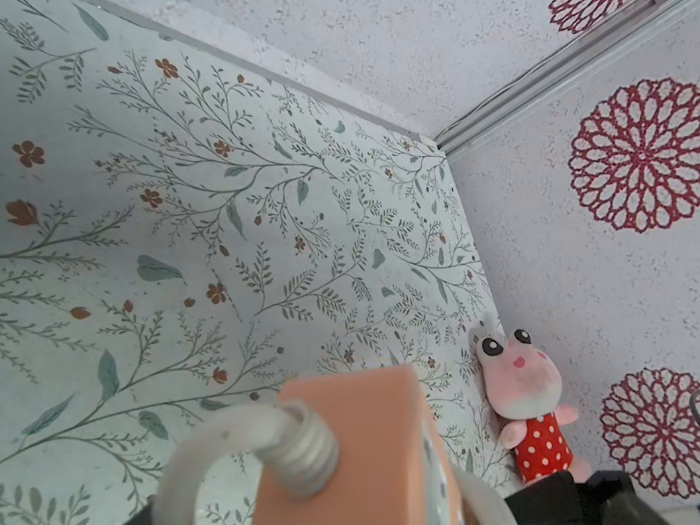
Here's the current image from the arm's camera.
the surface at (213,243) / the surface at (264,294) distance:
6 centimeters
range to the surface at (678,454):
59 centimeters
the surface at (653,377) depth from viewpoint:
62 centimeters
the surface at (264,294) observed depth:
38 centimeters
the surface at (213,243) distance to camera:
37 centimeters
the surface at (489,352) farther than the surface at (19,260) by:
30 centimeters
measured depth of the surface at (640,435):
63 centimeters
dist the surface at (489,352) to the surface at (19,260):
49 centimeters
